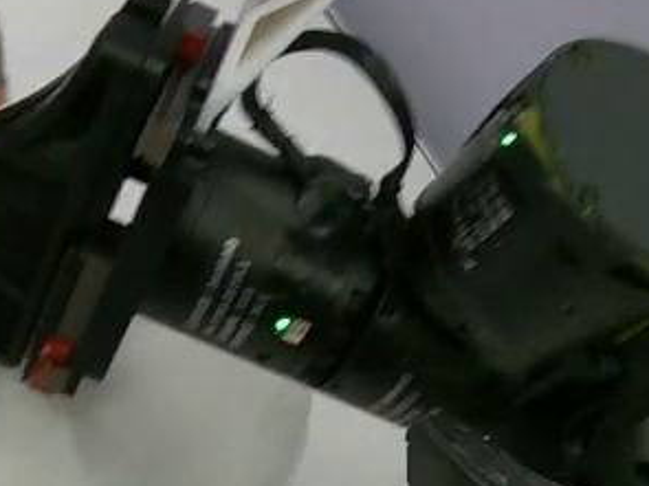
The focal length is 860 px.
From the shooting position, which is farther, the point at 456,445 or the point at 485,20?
the point at 485,20

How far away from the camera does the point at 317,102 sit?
0.685 m

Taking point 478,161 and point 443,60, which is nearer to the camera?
point 478,161

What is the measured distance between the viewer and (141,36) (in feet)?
0.681

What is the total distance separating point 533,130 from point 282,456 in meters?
0.224

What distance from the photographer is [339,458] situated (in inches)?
21.82

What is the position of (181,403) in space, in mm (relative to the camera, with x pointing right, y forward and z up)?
(-54, 320, -61)

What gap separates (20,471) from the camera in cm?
25.2

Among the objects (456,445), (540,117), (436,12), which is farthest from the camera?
(436,12)

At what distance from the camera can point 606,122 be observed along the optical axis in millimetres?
187

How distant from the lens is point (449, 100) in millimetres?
762

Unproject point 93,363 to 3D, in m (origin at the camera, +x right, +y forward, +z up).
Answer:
(-0.063, 0.226, -0.033)

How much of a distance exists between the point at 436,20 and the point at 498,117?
573 millimetres

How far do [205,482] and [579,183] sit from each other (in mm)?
197

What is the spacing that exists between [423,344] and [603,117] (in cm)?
7.5

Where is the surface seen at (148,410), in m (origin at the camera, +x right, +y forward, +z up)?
(-0.064, 0.305, -0.061)

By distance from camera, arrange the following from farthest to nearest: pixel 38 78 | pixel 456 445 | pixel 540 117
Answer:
1. pixel 38 78
2. pixel 540 117
3. pixel 456 445

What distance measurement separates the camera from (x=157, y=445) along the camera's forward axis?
30.1 centimetres

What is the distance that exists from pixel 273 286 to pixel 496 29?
54.5cm

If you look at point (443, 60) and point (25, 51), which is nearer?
point (25, 51)

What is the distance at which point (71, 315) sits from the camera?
0.741ft

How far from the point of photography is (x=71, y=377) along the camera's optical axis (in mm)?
230

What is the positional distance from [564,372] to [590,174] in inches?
2.78
